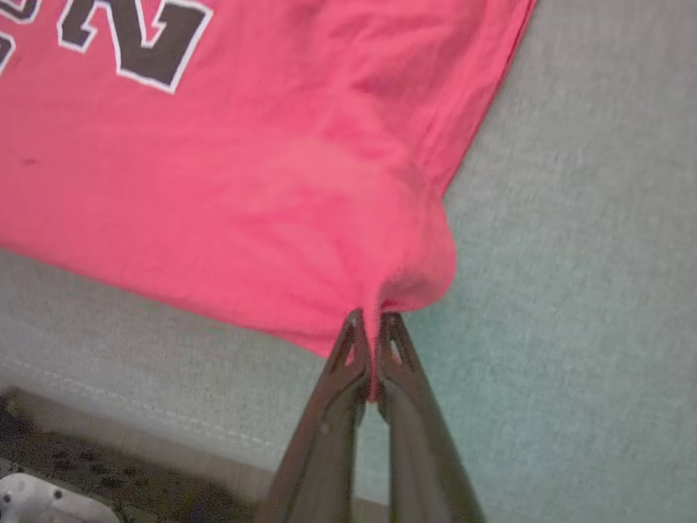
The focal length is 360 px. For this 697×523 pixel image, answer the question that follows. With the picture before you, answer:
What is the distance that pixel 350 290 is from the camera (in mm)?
123

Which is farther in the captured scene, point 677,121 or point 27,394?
point 27,394

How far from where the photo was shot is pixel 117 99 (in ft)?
0.578

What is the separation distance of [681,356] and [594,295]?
4.5 centimetres

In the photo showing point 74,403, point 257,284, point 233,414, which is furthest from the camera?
point 74,403

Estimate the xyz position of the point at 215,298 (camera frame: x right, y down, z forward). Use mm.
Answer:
(-53, 15, 147)

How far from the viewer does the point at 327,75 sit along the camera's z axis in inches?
6.45

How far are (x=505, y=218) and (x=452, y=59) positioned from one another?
71 millimetres

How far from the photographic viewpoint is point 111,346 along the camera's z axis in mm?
175

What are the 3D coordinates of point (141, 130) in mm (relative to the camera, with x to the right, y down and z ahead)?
(-95, -60, 172)

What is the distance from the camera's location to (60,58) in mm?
184

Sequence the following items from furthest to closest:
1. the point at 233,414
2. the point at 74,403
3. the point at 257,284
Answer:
the point at 74,403, the point at 233,414, the point at 257,284

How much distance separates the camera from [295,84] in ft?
0.542

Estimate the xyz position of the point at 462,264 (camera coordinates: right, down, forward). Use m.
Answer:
(0.049, 0.001, 0.151)

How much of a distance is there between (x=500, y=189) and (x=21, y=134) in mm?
225

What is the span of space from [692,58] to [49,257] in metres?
0.307

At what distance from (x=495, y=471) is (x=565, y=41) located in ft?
0.639

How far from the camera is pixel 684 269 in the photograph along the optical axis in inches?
5.55

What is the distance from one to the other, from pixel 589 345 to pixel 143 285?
192 mm

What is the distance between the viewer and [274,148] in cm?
16.0

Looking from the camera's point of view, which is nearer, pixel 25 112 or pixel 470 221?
pixel 470 221

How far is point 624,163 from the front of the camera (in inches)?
5.87

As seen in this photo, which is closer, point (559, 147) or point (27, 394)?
point (559, 147)
